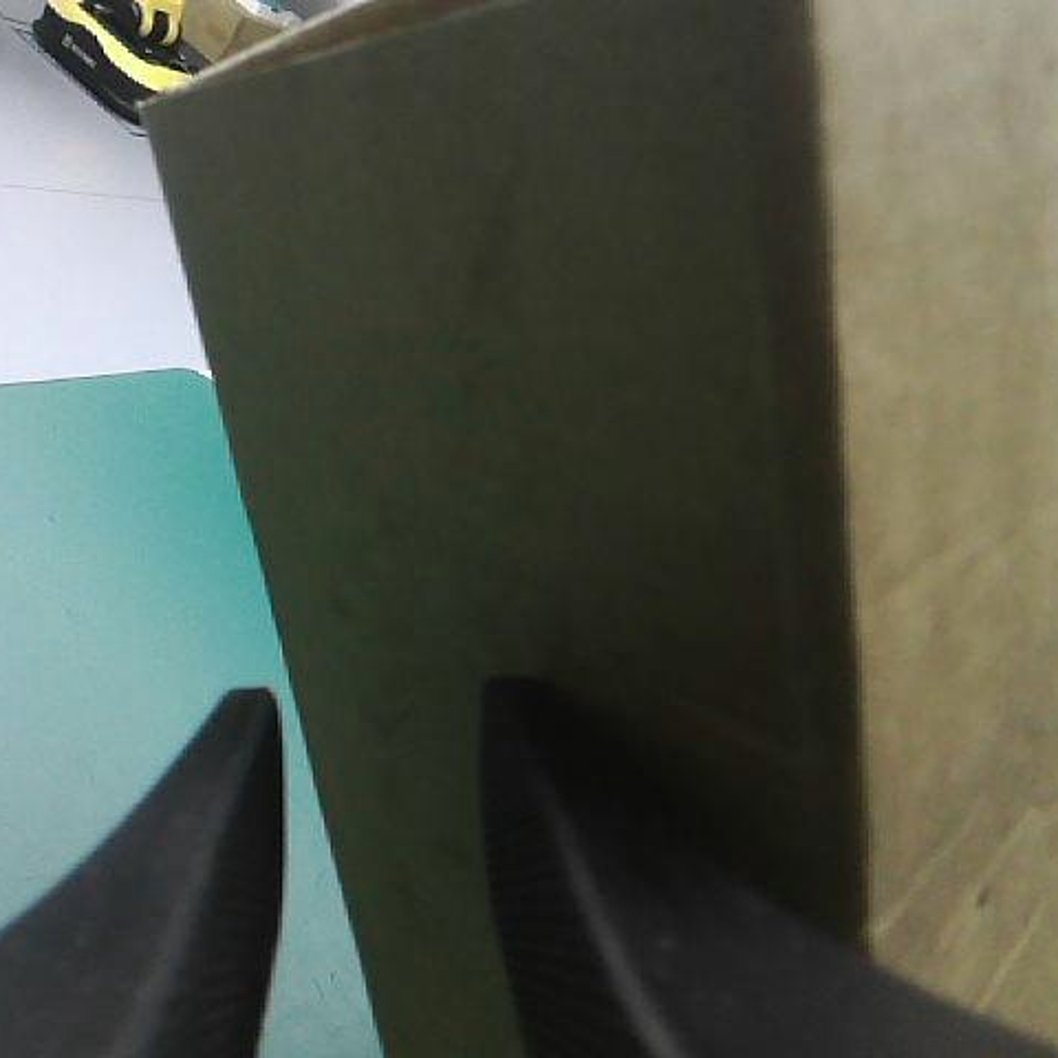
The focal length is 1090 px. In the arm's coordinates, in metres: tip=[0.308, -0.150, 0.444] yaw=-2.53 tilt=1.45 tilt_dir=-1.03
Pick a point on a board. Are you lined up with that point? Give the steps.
Board: at (556, 397)
Spot straight below the gripper: (385, 761)
Offset right in the image ≈ -0.010 m, ignoring height (the point only appears right of the landing spot because of the viewpoint)
Offset up in the image ≈ -0.002 m
Image right, in the arm's axes = (cos(yaw), sin(yaw)) = (cos(-2.53), sin(-2.53)) = (-0.819, -0.574)
Image up, in the arm's axes = (-sin(yaw), cos(yaw)) = (0.574, -0.819)
Move = offset right × image right + offset up × image up = -0.010 × (-0.819, -0.574) + (-0.002) × (0.574, -0.819) = (0.007, 0.007) m
Target = tip + move = (0.308, -0.150) + (0.007, 0.007) = (0.315, -0.143) m
Length of the move = √(0.007² + 0.007²) = 0.010 m
Lined up (within 0.02 m)? 0.010 < 0.02, so yes
